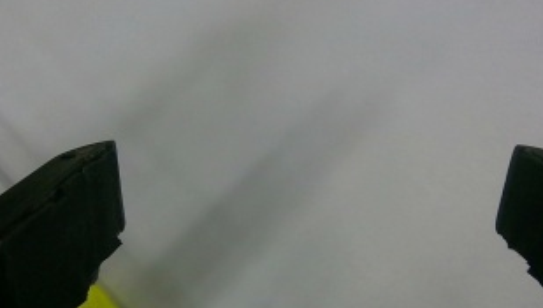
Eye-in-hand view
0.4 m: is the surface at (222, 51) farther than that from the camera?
no

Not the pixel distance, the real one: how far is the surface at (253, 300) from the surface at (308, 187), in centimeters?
about 7.0 cm

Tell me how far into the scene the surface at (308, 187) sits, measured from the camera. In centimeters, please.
about 22.7 cm

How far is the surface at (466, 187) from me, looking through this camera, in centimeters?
about 23.3 cm

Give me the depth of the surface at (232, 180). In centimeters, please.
about 22.5 cm

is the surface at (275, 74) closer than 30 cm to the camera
yes

